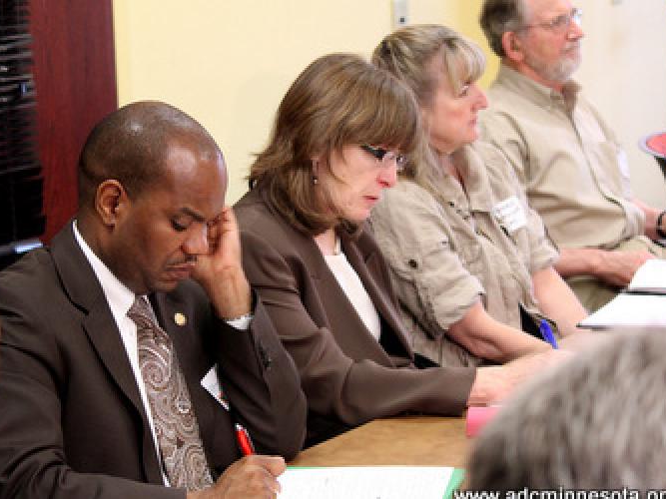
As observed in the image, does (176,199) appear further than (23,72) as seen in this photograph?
No

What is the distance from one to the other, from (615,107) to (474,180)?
6511 mm

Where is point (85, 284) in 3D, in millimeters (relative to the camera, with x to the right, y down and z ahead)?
(-452, 65, 4234)

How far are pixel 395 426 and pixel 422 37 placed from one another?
239cm

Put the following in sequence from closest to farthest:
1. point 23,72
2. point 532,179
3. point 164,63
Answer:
1. point 23,72
2. point 164,63
3. point 532,179

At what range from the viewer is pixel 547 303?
766 cm

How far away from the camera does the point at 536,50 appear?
9.34 metres

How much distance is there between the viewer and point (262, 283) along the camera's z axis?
209 inches

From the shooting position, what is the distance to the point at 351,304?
5712mm

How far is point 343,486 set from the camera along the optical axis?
4051 mm

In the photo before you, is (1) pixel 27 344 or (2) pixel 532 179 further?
(2) pixel 532 179

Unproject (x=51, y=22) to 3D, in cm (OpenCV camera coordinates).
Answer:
(-73, -59, 599)

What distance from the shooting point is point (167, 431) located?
4.33m

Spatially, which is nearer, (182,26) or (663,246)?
(182,26)

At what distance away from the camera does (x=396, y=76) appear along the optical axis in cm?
699

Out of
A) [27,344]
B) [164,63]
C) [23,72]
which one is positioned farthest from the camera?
[164,63]

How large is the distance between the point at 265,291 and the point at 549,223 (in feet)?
12.4

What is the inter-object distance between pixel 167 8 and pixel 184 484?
280 cm

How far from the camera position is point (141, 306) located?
4.48 m

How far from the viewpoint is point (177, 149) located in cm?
433

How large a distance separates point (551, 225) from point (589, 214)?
0.15 m

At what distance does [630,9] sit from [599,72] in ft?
1.83

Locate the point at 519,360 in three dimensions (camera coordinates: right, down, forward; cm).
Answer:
(44, 26, 550)
